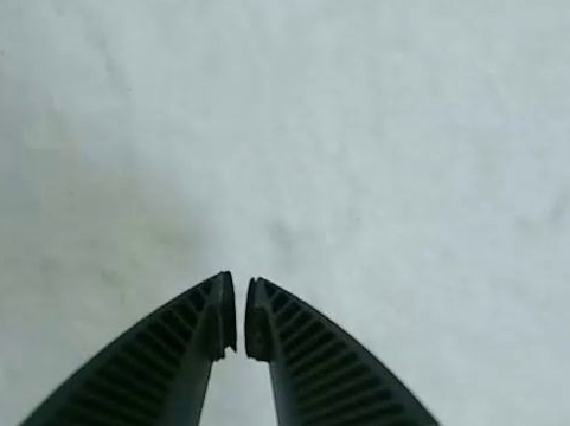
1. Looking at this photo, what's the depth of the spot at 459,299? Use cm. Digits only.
14.8
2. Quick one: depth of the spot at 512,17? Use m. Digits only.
0.134
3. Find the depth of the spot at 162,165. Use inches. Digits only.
5.5
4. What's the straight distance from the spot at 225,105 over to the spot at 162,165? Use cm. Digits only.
2.3
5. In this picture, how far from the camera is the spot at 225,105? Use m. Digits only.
0.136
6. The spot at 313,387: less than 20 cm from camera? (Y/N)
Y
